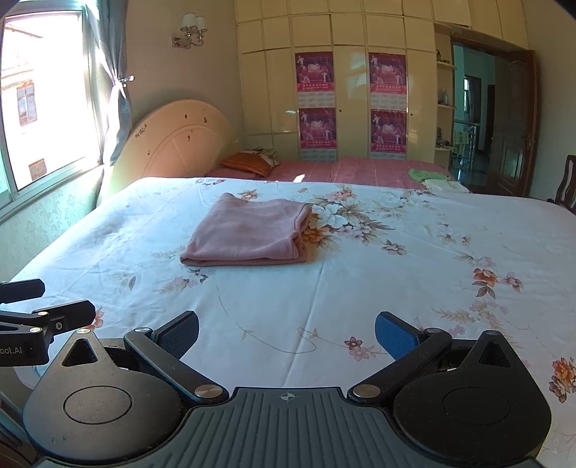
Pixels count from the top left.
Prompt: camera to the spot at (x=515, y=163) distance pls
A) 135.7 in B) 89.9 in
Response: B)

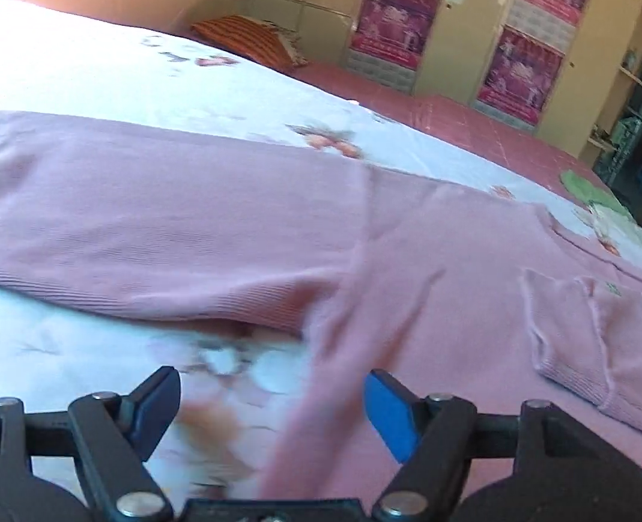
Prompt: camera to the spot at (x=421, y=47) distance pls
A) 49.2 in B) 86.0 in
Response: B)

